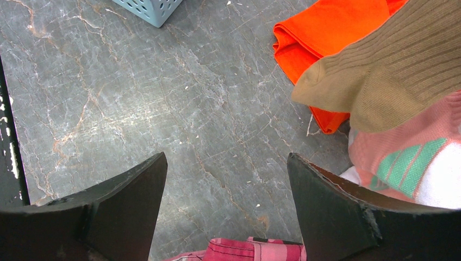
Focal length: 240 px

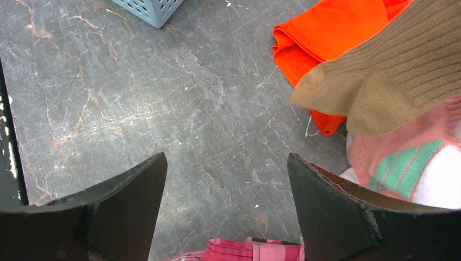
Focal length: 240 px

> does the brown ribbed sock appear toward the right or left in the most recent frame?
right
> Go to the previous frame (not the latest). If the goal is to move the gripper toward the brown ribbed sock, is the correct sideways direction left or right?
right
